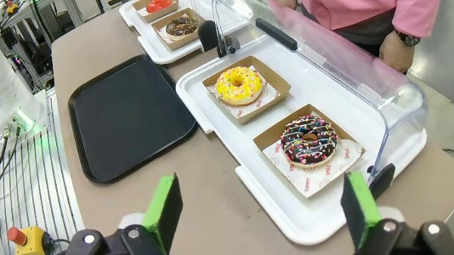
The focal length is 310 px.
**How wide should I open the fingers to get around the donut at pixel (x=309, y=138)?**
approx. 8.9cm

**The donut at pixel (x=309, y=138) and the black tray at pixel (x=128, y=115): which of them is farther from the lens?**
the black tray

